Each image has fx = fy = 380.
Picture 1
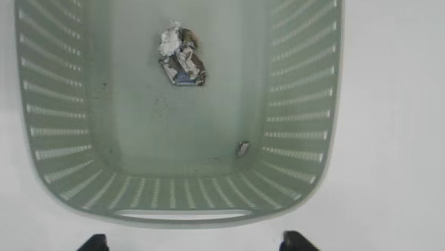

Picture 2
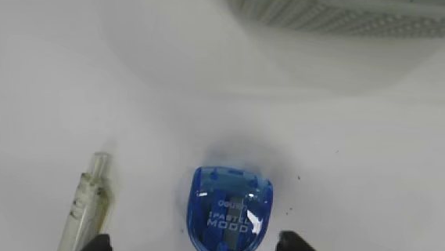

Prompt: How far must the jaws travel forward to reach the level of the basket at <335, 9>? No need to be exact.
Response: 15mm

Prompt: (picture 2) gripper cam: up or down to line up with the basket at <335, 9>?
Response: up

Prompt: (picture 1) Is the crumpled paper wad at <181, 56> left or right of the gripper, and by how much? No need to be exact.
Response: 4mm to the left

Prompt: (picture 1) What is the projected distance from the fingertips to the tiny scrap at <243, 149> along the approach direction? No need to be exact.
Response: 156mm

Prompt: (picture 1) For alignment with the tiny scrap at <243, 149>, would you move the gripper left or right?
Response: right

